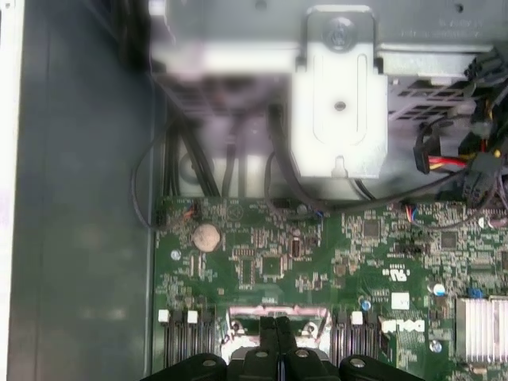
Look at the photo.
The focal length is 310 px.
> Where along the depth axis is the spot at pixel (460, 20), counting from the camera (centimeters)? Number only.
15.6
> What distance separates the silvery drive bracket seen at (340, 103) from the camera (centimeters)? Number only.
15.6
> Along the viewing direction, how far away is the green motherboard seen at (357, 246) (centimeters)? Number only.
23.5
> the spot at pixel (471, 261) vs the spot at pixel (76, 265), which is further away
spot at pixel (471, 261)
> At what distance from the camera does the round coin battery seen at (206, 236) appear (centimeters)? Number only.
23.1
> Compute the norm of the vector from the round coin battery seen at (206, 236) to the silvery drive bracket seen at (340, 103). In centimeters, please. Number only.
13.2
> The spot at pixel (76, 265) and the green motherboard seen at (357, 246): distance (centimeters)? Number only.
18.4
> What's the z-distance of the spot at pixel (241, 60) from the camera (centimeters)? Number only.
16.0
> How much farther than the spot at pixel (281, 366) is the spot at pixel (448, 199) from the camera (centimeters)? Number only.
13.2
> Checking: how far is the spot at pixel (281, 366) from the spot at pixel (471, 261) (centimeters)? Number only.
19.9
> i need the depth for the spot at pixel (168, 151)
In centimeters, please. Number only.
25.4
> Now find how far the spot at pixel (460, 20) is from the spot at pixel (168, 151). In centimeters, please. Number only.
20.6
